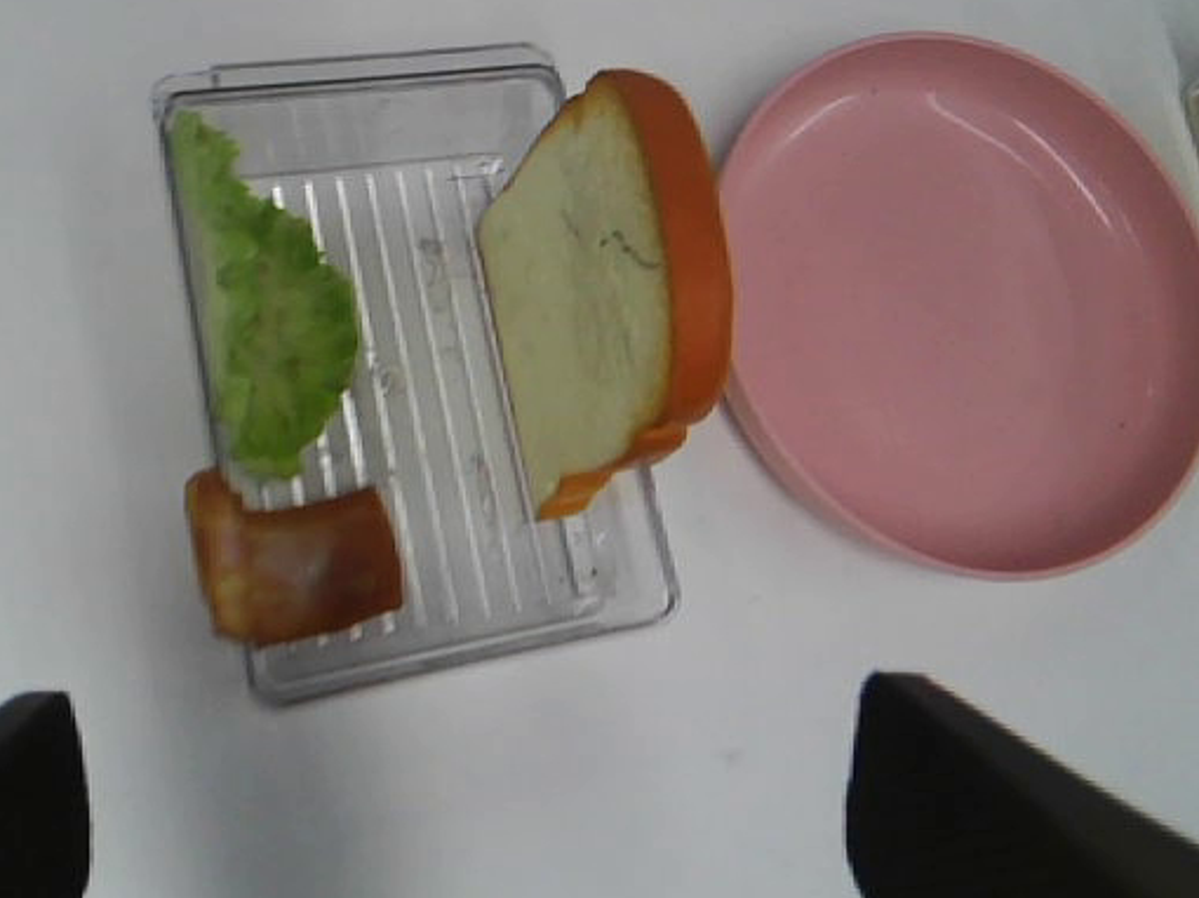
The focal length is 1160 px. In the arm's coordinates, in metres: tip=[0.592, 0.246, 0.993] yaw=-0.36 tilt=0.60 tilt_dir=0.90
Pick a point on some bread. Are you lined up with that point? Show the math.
Bread: pixel (603, 245)
Where the gripper would land if lowered vertically: (271, 716)
Gap right in the picture ≈ 0.077 m
Gap up in the picture ≈ 0.128 m
Picture right, in the arm's axes = (cos(yaw), sin(yaw)) = (cos(-0.36), sin(-0.36)) = (0.936, -0.352)
Picture up, in the arm's axes = (-sin(yaw), cos(yaw)) = (0.352, 0.936)
Move = gap right × picture right + gap up × picture up = 0.077 × (0.936, -0.352) + 0.128 × (0.352, 0.936) = (0.117, 0.093) m
Goal = tip + move = (0.592, 0.246) + (0.117, 0.093) = (0.709, 0.339) m
Length of the move = √(0.117² + 0.093²) = 0.149 m
Lined up (within 0.02 m)? 0.149 ≥ 0.02, so no
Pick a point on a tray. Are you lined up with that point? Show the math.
Tray: pixel (389, 151)
Where the gripper would land if lowered vertically: (271, 716)
Gap right in the picture ≈ 0.033 m
Gap up in the picture ≈ 0.197 m
Picture right, in the arm's axes = (cos(yaw), sin(yaw)) = (cos(-0.36), sin(-0.36)) = (0.936, -0.352)
Picture up, in the arm's axes = (-sin(yaw), cos(yaw)) = (0.352, 0.936)
Move = gap right × picture right + gap up × picture up = 0.033 × (0.936, -0.352) + 0.197 × (0.352, 0.936) = (0.100, 0.173) m
Goal = tip + move = (0.592, 0.246) + (0.100, 0.173) = (0.692, 0.419) m
Length of the move = √(0.100² + 0.173²) = 0.200 m
Lined up (within 0.02 m)? 0.200 ≥ 0.02, so no
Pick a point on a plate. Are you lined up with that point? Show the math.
Plate: pixel (974, 367)
Where the gripper would land if lowered vertically: (271, 716)
Gap right in the picture ≈ 0.262 m
Gap up in the picture ≈ 0.135 m
Picture right, in the arm's axes = (cos(yaw), sin(yaw)) = (cos(-0.36), sin(-0.36)) = (0.936, -0.352)
Picture up, in the arm's axes = (-sin(yaw), cos(yaw)) = (0.352, 0.936)
Move = gap right × picture right + gap up × picture up = 0.262 × (0.936, -0.352) + 0.135 × (0.352, 0.936) = (0.293, 0.034) m
Goal = tip + move = (0.592, 0.246) + (0.293, 0.034) = (0.885, 0.280) m
Length of the move = √(0.293² + 0.034²) = 0.295 m
Lined up (within 0.02 m)? 0.295 ≥ 0.02, so no
